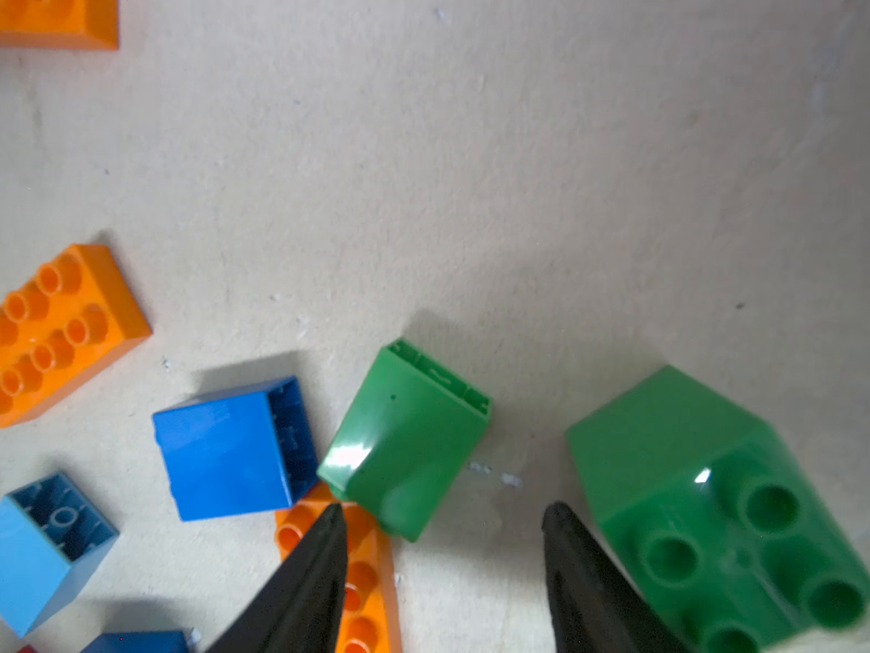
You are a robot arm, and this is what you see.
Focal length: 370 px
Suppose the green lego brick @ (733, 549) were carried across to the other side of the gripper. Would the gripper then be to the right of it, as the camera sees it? yes
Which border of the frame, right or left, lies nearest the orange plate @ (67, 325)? left
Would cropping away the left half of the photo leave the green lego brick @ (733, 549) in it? yes
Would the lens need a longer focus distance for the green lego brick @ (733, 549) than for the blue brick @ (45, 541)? no
